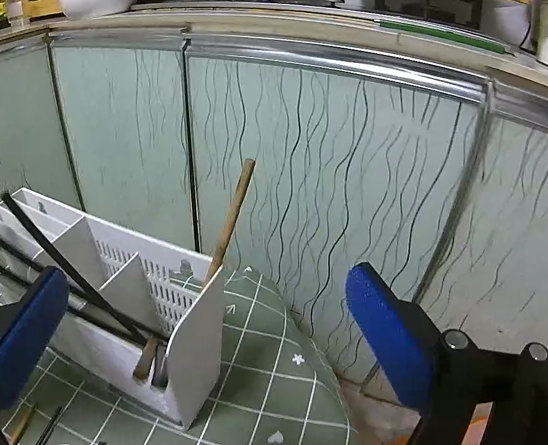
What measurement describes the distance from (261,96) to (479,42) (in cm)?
33.0

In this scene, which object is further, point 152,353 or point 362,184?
point 362,184

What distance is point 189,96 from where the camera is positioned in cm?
53.1

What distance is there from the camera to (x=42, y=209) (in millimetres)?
282

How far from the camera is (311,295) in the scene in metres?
0.641

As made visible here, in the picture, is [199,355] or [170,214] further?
[170,214]

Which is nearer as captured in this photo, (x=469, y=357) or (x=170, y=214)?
(x=469, y=357)

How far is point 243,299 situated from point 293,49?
335 mm

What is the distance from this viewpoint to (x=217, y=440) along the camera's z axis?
0.975ft

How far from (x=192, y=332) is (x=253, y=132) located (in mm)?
361

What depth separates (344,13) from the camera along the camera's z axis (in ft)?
1.348

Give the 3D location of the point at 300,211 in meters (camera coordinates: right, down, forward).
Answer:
(0.042, -0.017, 0.552)

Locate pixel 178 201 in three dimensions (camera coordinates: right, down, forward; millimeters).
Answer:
(-196, -42, 688)

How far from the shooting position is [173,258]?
0.260 metres

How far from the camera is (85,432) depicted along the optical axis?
0.886ft

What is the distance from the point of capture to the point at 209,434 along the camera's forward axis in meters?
0.301

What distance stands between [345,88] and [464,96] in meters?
0.156

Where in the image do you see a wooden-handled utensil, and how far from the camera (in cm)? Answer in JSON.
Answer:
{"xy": [230, 221], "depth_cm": 22.8}

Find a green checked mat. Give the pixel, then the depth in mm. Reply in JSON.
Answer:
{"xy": [264, 405], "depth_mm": 336}

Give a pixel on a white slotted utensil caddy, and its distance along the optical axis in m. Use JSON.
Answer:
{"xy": [202, 332], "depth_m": 0.243}
